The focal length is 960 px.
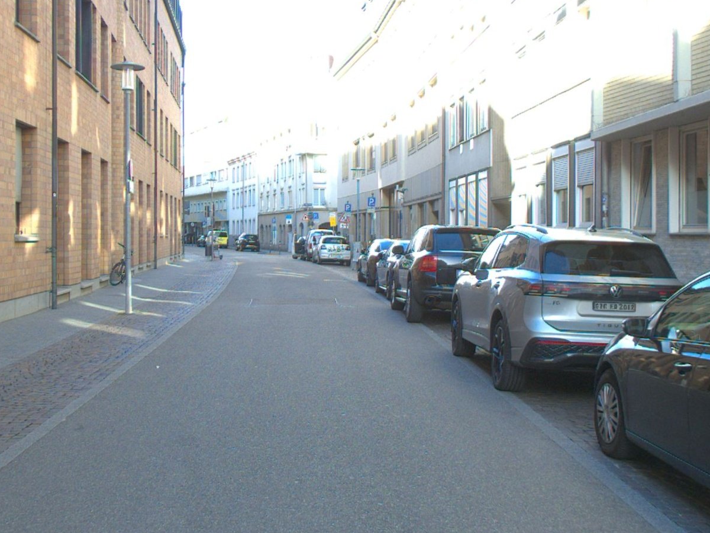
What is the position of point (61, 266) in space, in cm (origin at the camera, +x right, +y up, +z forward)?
(-674, 1, 2155)

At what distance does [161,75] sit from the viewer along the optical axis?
44.9m

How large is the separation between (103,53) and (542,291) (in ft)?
68.8

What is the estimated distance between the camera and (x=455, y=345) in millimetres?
13237

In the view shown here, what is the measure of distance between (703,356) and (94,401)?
5.42 m

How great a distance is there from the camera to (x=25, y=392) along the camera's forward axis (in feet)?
30.8

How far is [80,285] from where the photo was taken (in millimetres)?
22507

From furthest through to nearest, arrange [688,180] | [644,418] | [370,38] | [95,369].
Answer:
1. [370,38]
2. [688,180]
3. [95,369]
4. [644,418]

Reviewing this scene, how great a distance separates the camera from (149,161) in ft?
132

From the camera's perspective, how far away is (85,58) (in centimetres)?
2439

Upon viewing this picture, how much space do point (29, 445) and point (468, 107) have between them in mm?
24027

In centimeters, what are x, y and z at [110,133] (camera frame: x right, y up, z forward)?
(-712, 368, 2728)

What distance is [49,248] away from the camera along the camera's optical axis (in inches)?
759

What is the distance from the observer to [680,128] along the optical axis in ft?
47.4

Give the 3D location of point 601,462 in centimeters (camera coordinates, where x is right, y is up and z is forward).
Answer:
(170, -129, 678)

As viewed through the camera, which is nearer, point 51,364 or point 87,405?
point 87,405

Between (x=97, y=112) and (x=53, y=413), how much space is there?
59.2 ft

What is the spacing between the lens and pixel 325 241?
50114 mm

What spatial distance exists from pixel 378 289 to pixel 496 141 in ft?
16.7

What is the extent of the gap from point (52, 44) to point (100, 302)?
17.8 feet

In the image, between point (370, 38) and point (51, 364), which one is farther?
point (370, 38)

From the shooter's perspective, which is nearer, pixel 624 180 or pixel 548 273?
pixel 548 273

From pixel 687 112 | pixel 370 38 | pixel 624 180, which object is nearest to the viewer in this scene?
pixel 687 112
